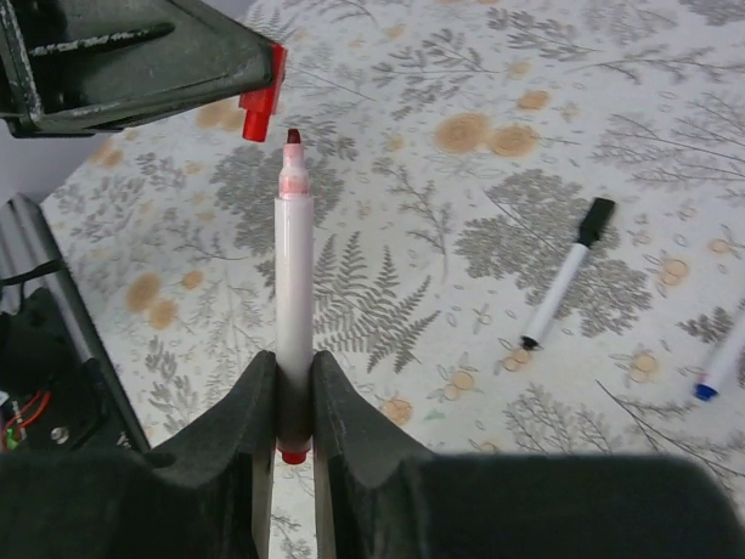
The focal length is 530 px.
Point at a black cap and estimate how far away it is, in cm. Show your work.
Position in the image: (597, 218)
Edges: (583, 245), (606, 199)
Size in the image = √((606 - 583)² + (245 - 199)²) = 51 px
True size ≈ 3.2 cm
Depth = focal length × true size / size in the image = 530 × 3.2 / 51 = 33.3 cm
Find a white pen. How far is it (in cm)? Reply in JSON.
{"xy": [293, 203], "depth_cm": 12.0}
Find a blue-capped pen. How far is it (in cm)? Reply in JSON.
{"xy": [733, 346], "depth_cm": 25.4}
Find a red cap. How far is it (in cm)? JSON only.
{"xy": [258, 102], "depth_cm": 18.6}
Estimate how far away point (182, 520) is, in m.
0.047
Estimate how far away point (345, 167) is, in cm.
43.8
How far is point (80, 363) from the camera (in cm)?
46.3
